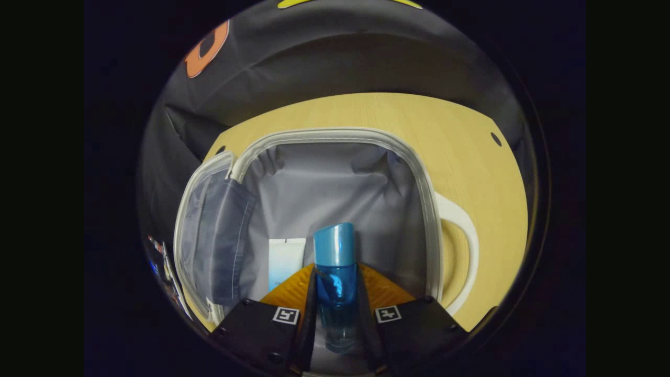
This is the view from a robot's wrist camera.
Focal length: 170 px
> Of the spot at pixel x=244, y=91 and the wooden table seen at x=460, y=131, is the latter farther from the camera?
no
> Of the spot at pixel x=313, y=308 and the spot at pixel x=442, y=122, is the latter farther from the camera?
yes
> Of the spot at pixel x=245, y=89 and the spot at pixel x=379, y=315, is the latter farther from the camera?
no
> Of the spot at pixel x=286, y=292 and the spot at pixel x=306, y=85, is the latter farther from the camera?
yes
